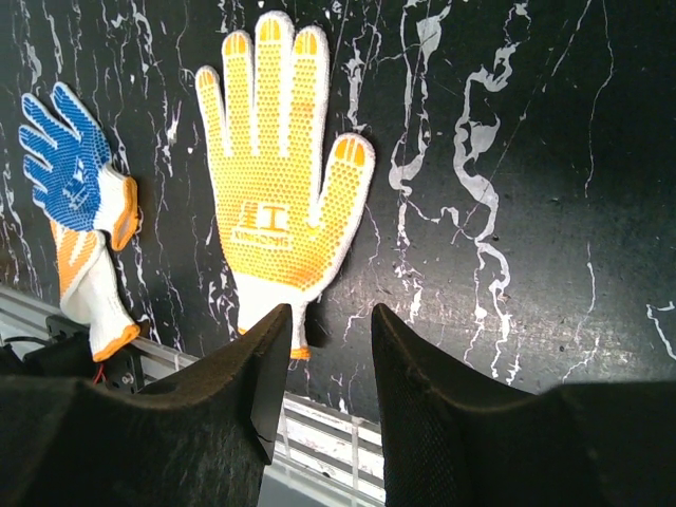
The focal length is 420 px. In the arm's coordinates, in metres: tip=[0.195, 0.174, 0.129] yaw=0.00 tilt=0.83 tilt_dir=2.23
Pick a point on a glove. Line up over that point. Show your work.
Glove: at (287, 231)
Where the gripper would land: (444, 252)
Error right in the image ≈ -0.111 m
Error up in the image ≈ 0.002 m
Image right, in the arm's axes = (cos(yaw), sin(yaw)) = (cos(0.00), sin(0.00)) = (1.000, 0.000)
Image up, in the arm's axes = (-sin(yaw), cos(yaw)) = (0.000, 1.000)
Move = error right * image right + error up * image up = -0.111 * (1.000, 0.000) + 0.002 * (0.000, 1.000) = (-0.111, 0.002) m
New position = tip + move = (0.195, 0.174) + (-0.111, 0.002) = (0.084, 0.176) m
Distance to move = sqrt((-0.111)^2 + 0.002^2) = 0.111 m
Already lined up (within 0.02 m)? 0.111 >= 0.02, so no
